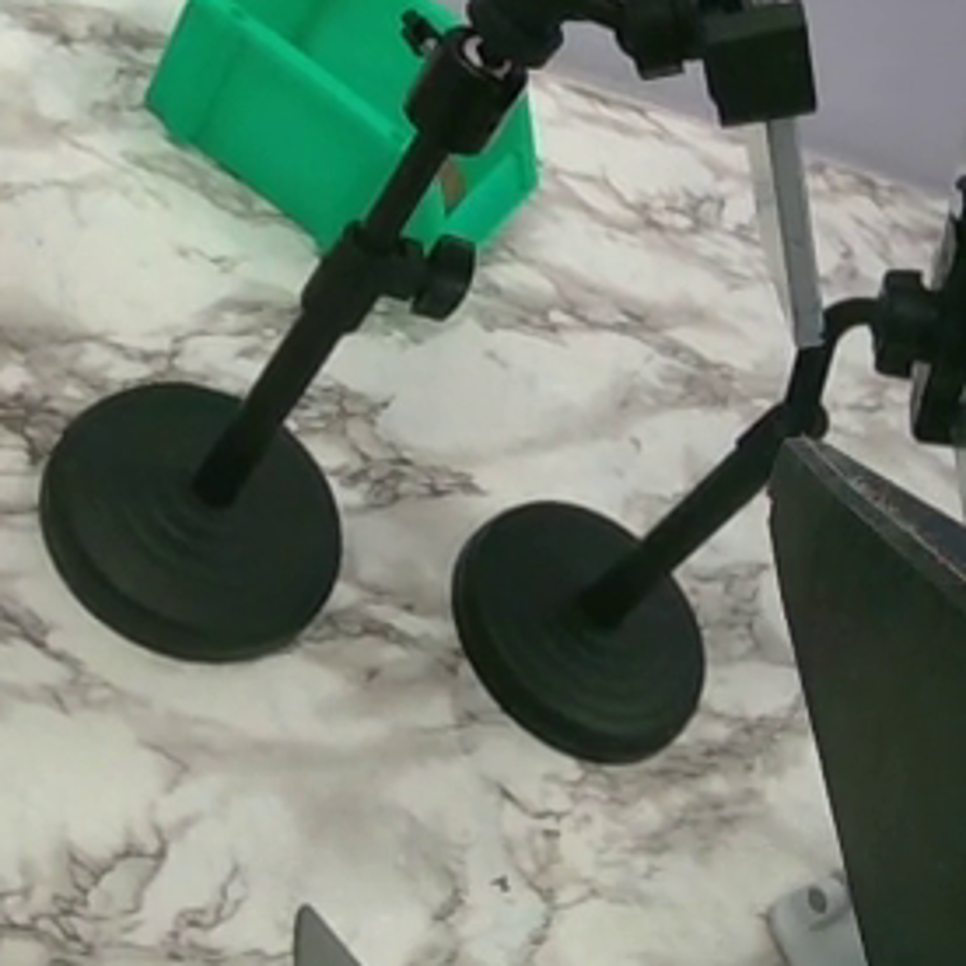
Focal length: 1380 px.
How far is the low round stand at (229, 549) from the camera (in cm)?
48.9
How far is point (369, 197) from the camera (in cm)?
61.5
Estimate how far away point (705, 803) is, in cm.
53.2
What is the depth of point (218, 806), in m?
0.44
